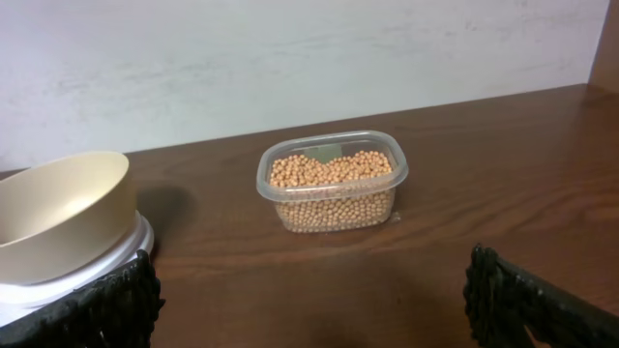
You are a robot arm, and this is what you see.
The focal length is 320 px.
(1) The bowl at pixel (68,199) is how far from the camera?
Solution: Roughly 377 mm
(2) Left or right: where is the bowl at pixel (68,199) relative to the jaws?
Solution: Left
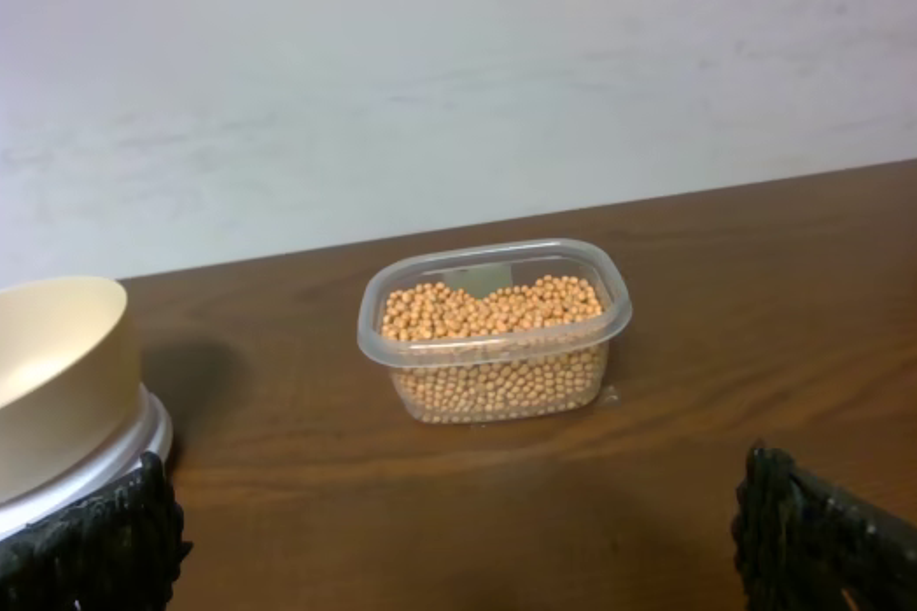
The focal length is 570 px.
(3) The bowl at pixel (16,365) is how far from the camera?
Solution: Roughly 378 mm
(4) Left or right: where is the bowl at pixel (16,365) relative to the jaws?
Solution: Left
